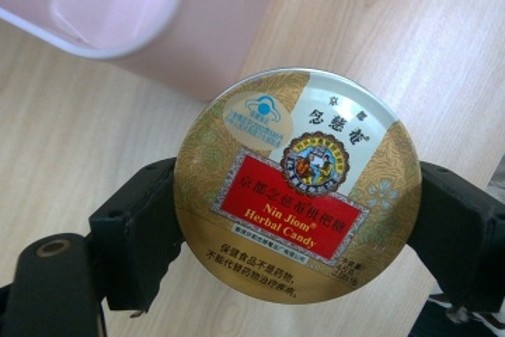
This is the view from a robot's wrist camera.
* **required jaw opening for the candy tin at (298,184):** 0.069 m
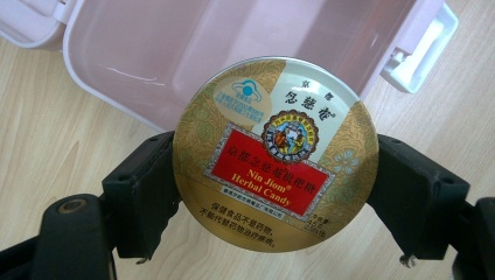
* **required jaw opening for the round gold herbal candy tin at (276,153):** 0.069 m
